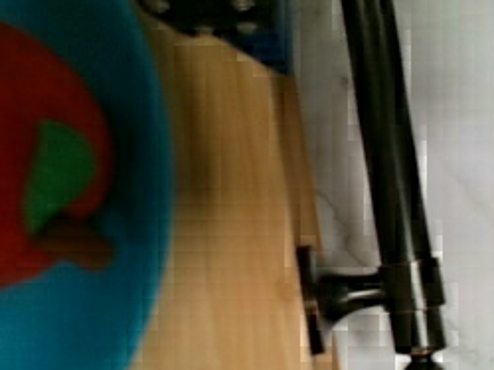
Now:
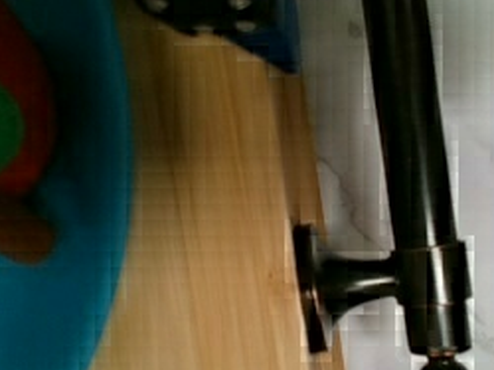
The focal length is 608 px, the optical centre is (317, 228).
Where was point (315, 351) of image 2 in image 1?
[315, 353]
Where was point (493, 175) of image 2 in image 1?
[468, 205]
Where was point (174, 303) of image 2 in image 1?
[200, 307]
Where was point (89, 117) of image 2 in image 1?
[137, 158]
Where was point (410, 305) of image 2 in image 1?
[394, 311]
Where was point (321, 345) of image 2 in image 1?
[319, 347]
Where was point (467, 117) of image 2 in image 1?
[441, 156]
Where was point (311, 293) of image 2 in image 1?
[311, 303]
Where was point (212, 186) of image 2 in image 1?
[230, 212]
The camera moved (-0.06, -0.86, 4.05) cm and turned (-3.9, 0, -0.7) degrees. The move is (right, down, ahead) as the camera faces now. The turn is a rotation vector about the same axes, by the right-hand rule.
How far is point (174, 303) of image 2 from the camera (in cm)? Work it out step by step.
Match in image 1: (200, 307)
Lens distortion: small
Without the rotation = (200, 307) rotated by (3.9, 0, 0.7) degrees = (200, 264)
Parallax in y = 264 - 303 = -39 px
Pixels from centre = 264 - 228 = 36 px
Depth = (focal length · move down - pixels from centre · move ahead) / parallax = (608 · (-0.86) - 36 · 4.05) / (-39) = (-522.88 - 145.8) / (-39) = -668.68 / (-39) = 17.1 cm
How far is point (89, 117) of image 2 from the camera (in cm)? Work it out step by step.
Match in image 1: (137, 158)
Lens distortion: small
Without the rotation = (137, 158) rotated by (3.9, 0, 0.7) degrees = (136, 113)
Parallax in x = 136 - 89 = 47 px
Pixels from centre = 136 - 317 = -181 px
Depth = (focal length · move right - pixels from centre · move ahead) / parallax = (608 · (-0.06) - (-181) · 4.05) / 47 = (-36.48 - (-733.05)) / 47 = 696.57 / 47 = 14.8 cm
